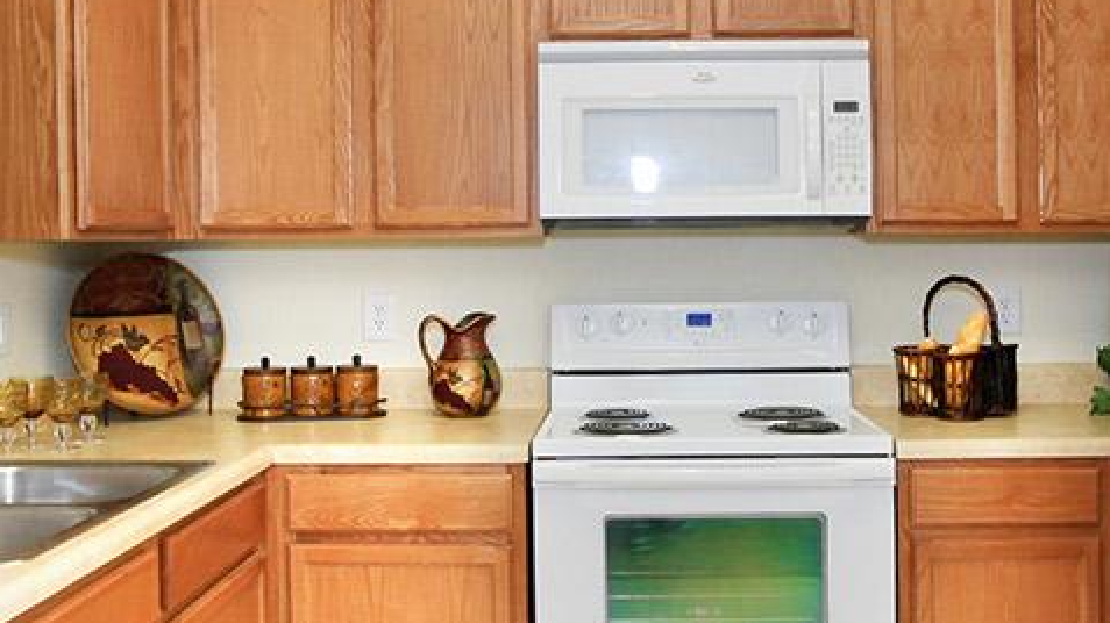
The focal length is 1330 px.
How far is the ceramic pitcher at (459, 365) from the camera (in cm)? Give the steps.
Endpoints: (467, 313), (467, 418)
Actual size ≈ 25.8 cm
Size in pixels = 418 − 313 = 105 px
Distance = focal length × actual size ÷ size in pixels = 1330 × 25.8 ÷ 105 = 326.8 cm
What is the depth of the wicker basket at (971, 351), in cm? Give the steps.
Endpoints: (955, 274), (955, 420)
Actual size ≈ 35.0 cm
Size in pixels = 420 − 274 = 146 px
Distance = focal length × actual size ÷ size in pixels = 1330 × 35.0 ÷ 146 = 318.8 cm
